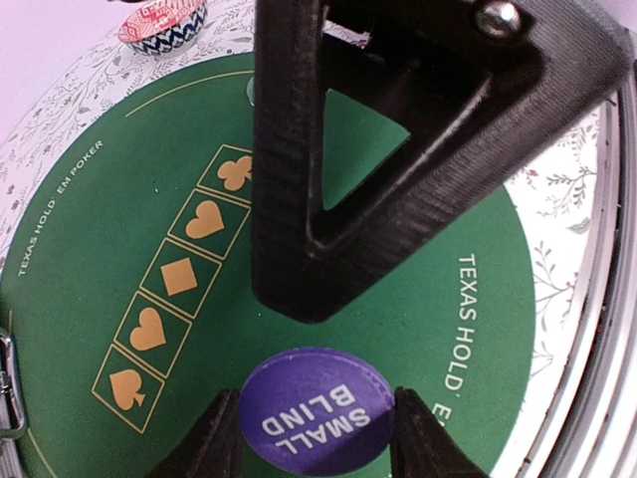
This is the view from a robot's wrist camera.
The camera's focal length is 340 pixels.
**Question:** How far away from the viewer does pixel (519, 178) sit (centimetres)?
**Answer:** 22.4 cm

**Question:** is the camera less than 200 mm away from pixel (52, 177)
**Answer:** no

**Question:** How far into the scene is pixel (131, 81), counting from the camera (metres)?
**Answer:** 0.344 m

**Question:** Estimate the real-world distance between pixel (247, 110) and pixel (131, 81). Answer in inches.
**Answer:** 7.5 in

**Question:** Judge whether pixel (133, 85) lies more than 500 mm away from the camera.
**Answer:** no

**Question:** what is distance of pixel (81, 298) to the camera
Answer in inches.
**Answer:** 9.0 in

